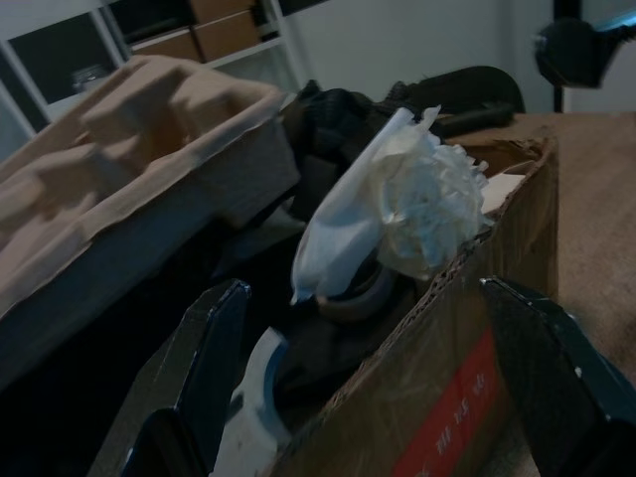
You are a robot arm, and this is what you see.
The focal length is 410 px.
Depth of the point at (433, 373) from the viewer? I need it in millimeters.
169 millimeters

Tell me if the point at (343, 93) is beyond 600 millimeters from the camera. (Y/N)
N

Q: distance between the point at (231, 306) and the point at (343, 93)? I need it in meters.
0.200 meters

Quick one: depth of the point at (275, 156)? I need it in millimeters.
218 millimeters

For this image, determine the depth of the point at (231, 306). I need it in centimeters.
9.4 centimeters

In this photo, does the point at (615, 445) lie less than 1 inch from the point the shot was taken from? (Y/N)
N

